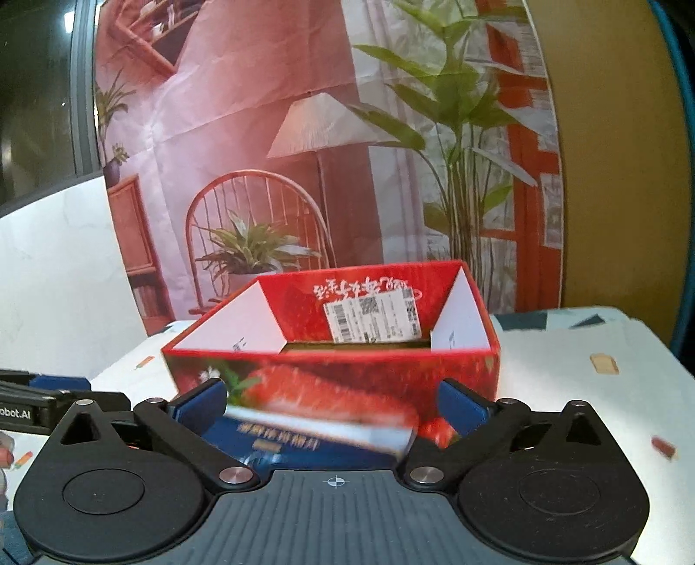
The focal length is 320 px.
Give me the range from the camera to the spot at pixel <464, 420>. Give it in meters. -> It's about 0.102 m away.
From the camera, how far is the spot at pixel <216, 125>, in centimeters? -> Approximately 68.0 cm.
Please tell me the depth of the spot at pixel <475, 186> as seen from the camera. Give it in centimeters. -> Its depth is about 57.6 cm.
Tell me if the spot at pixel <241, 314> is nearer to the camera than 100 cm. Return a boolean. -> true
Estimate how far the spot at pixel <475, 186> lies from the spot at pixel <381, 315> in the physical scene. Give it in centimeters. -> Somewhere around 34.8 cm.
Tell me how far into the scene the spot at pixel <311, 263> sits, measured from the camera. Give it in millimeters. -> I'd estimate 759 mm.
